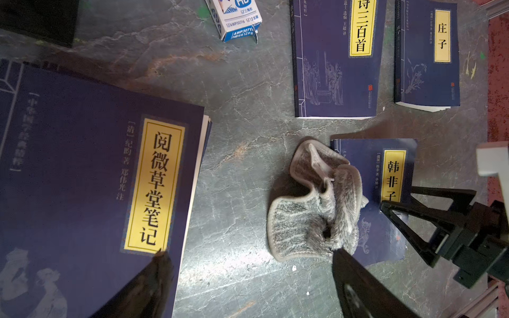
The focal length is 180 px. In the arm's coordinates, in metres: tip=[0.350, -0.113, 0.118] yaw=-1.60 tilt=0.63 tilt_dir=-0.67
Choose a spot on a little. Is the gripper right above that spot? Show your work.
Little: pixel (311, 209)
Where the gripper would land: (212, 210)
Offset right in the picture ≈ 0.124 m
Offset up in the picture ≈ -0.009 m
Picture right, in the arm's axes = (cos(yaw), sin(yaw)) = (cos(-1.60), sin(-1.60)) = (-0.029, -1.000)
Picture up, in the arm's axes = (-sin(yaw), cos(yaw)) = (1.000, -0.029)
Move = offset right × picture right + offset up × picture up = 0.124 × (-0.029, -1.000) + (-0.009) × (1.000, -0.029) = (-0.013, -0.124) m
Goal = tip + move = (0.350, -0.113) + (-0.013, -0.124) = (0.337, -0.237) m
Length of the move = √((-0.013)² + (-0.124)²) = 0.125 m
Lined up (within 0.02 m)? 0.125 ≥ 0.02, so no
